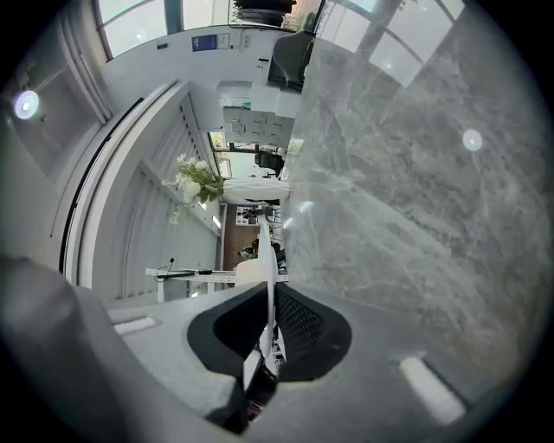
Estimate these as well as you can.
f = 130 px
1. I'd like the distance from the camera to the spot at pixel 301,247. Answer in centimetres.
Approx. 31 cm.
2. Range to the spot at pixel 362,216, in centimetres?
Approx. 13 cm.
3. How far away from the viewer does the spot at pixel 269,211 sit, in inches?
Approx. 164 in.
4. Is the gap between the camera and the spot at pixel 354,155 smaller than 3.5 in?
No.
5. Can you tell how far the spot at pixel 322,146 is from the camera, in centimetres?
Approx. 21 cm.
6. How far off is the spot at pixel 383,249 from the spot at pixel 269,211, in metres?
Approx. 4.08 m.
